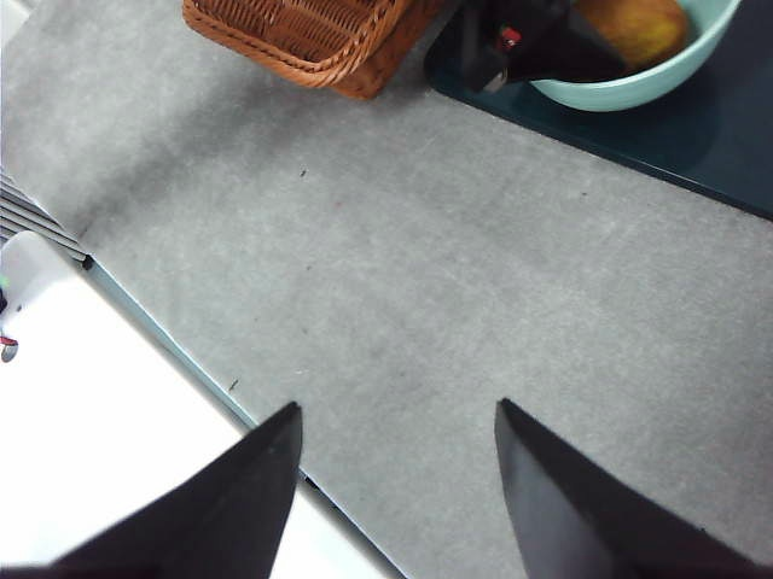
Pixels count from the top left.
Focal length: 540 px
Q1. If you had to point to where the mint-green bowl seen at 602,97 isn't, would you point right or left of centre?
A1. Left

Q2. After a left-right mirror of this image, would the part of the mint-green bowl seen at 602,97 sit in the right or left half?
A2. Left

